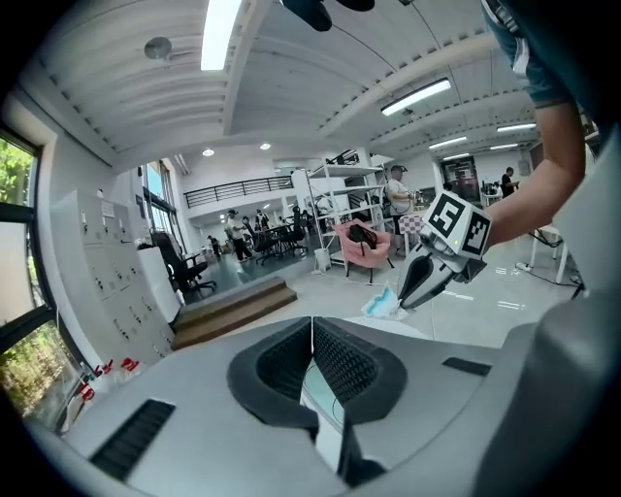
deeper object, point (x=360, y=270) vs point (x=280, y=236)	point (x=280, y=236)
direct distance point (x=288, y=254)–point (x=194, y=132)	3.7 m
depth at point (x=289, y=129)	2.8 m
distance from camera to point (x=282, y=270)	3.2 m
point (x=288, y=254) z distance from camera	4.4 m
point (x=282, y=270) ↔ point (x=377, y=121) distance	4.6 m
